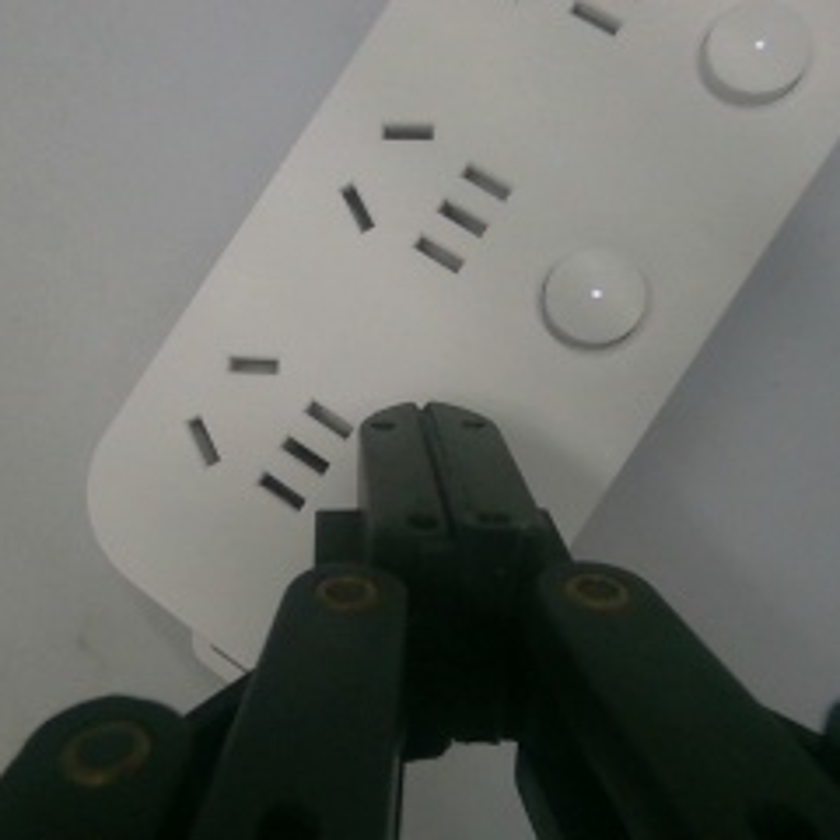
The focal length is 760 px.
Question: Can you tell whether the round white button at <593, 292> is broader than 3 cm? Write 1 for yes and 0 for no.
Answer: 0

